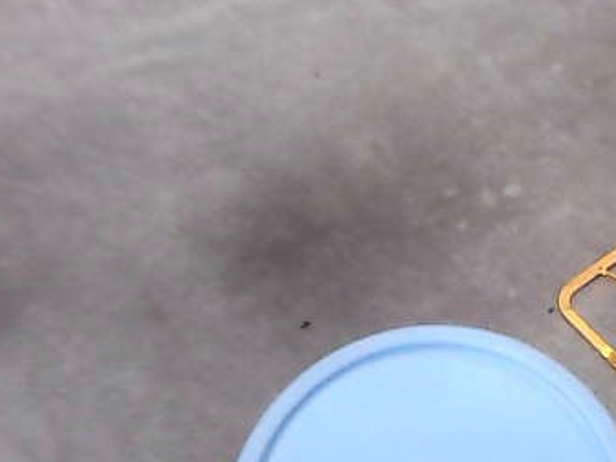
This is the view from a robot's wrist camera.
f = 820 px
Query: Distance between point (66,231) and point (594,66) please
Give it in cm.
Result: 31.7
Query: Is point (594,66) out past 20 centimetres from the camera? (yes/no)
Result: Yes.
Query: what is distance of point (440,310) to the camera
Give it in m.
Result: 0.404
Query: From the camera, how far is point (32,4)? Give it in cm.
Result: 59.3
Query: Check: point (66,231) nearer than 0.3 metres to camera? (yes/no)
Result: No.
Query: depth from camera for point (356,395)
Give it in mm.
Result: 117
